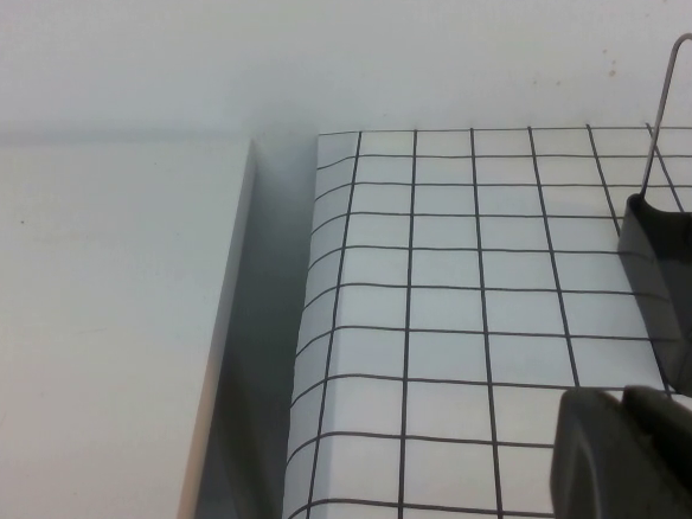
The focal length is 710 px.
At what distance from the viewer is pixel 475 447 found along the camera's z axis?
38.2 cm

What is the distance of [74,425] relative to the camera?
408 mm

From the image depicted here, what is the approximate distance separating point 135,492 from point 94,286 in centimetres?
17.4

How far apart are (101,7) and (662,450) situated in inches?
22.51

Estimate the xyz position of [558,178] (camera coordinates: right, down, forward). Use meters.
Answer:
(0.164, -0.063, 0.557)

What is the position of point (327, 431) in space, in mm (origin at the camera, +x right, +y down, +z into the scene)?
(-10, 95, 395)

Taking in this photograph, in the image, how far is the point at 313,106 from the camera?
61.3 centimetres

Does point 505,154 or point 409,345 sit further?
point 505,154

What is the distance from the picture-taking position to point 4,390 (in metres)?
0.43

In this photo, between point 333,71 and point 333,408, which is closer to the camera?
point 333,408

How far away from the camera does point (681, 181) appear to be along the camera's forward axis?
0.55m

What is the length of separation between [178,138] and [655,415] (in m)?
0.59

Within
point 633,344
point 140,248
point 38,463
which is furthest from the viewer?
point 140,248

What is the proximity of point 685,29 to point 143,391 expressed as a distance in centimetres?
47.4

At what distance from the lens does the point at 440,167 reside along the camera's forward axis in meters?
0.58

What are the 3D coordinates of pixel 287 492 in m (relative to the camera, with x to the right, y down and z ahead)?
(-0.032, 0.127, 0.389)

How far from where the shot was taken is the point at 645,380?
409mm

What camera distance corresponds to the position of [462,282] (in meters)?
0.48

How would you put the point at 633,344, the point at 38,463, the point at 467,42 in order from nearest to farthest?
the point at 38,463 < the point at 633,344 < the point at 467,42

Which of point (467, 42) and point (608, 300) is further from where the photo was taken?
point (467, 42)

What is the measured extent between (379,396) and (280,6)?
12.58 inches

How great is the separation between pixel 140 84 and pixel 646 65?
414 millimetres

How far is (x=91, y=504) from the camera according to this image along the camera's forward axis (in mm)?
370
